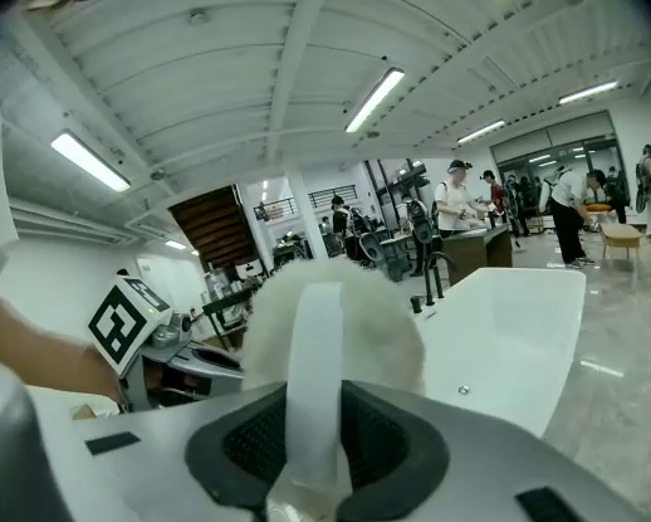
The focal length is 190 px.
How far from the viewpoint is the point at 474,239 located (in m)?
1.546

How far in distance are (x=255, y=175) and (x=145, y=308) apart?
3.447 meters

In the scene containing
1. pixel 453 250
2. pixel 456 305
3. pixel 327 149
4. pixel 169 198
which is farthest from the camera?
pixel 327 149

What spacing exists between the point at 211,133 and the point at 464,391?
3.370 m

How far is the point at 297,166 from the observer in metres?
3.329

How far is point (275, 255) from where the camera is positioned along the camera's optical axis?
8.329ft

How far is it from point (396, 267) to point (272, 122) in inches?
123.40

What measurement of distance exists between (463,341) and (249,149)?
136.02 inches

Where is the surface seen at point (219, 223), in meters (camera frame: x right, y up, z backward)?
(-2.213, 0.833, -3.700)

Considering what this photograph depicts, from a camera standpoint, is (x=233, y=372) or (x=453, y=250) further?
(x=453, y=250)

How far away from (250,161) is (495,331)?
3775 millimetres

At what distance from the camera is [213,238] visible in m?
3.822

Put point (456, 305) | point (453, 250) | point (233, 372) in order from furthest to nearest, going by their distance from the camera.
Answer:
point (453, 250) → point (456, 305) → point (233, 372)

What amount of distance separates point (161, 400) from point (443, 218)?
2677 mm

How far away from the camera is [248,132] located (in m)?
2.293

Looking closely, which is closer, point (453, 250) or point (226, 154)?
point (453, 250)

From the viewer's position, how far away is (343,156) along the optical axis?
3.695 m

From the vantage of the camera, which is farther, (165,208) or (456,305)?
(165,208)

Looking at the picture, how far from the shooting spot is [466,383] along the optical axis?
766mm

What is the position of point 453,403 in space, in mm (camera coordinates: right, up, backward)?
(651, -689, -690)

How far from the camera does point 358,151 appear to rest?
3.834 meters

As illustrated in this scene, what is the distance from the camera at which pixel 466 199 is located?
207.7 cm

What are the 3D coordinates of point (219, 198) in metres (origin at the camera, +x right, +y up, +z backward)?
(-2.012, 1.245, -3.339)
